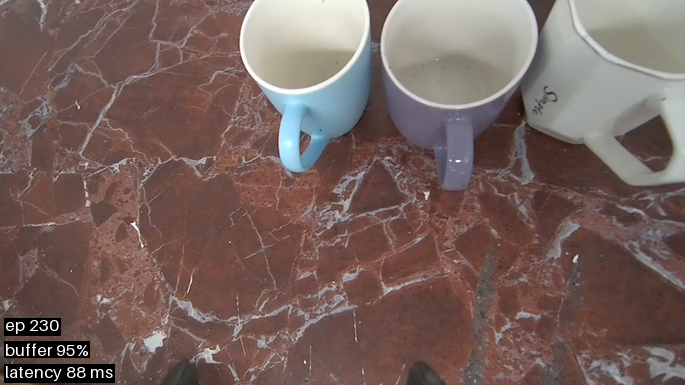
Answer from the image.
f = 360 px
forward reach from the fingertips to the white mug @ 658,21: 16.1 cm
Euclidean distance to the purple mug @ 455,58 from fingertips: 26.8 cm
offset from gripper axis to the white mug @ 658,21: right by 21.7 cm and up by 7.0 cm
